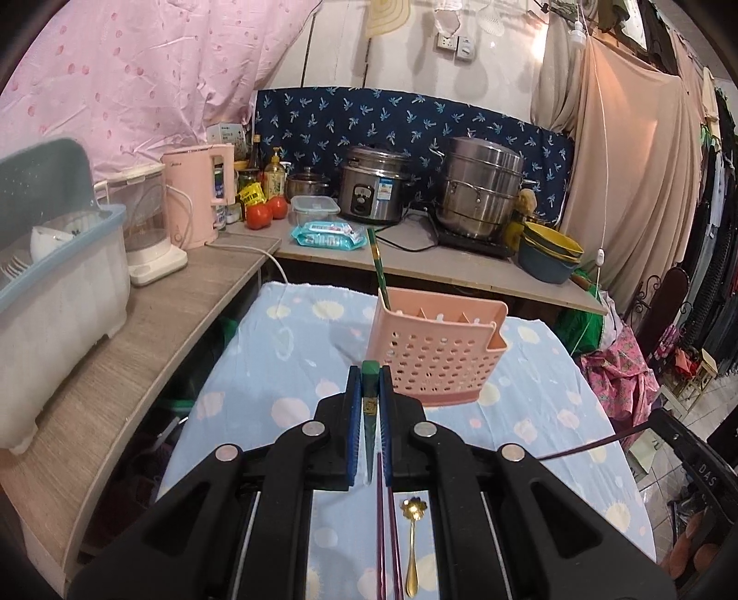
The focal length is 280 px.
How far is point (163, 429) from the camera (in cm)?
42.8
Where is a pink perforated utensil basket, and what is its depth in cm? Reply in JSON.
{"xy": [442, 363], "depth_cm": 34.0}
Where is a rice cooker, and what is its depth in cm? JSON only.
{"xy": [372, 180], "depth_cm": 87.3}
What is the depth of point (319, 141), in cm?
108.4
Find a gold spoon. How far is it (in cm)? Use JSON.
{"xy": [413, 509], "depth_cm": 23.7}
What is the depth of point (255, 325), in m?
0.459
